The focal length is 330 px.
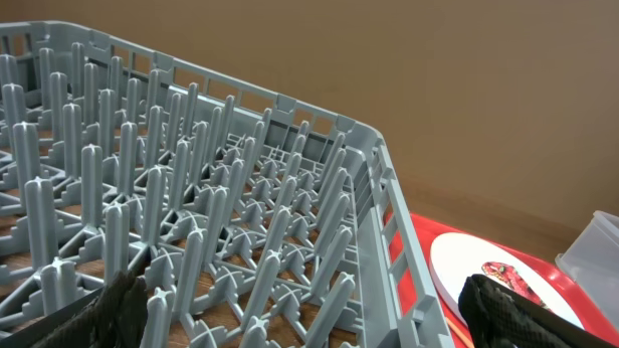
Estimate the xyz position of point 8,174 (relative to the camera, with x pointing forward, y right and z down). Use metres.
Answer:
(0.285, -0.269, 0.000)

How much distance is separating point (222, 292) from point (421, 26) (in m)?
0.50

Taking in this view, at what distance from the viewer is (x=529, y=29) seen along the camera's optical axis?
20.68 inches

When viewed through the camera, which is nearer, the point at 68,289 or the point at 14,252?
the point at 68,289

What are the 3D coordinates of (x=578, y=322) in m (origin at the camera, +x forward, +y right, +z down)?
(0.379, 0.314, 0.173)

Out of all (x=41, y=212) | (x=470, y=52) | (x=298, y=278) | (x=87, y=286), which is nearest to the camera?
(x=41, y=212)

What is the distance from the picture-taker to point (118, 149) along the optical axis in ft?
1.30

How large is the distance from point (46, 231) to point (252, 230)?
0.17m

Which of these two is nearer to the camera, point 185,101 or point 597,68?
point 185,101

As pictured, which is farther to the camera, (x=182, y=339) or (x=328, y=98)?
(x=328, y=98)

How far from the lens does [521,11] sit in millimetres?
514

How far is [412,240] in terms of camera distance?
271 mm

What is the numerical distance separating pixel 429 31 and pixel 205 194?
44.0cm

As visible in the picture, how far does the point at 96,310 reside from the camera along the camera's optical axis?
7.2cm

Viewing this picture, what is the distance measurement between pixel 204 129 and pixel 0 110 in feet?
0.77

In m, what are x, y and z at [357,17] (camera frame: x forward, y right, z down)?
(0.528, 0.077, -0.253)

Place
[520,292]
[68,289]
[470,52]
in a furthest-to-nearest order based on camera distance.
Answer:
[470,52] > [520,292] > [68,289]

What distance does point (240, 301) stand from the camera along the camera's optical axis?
28.2cm

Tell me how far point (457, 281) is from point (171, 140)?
1.304 ft

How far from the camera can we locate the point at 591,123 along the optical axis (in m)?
0.59

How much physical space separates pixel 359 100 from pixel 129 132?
0.41 metres

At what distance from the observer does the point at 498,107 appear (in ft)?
1.92

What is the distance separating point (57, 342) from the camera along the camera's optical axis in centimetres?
6.2
